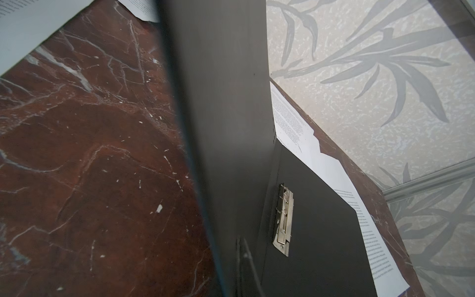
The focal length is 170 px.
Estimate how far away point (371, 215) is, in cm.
44.5
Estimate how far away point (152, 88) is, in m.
0.230
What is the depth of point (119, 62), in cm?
22.2
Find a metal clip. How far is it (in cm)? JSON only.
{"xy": [281, 242], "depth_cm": 21.9}
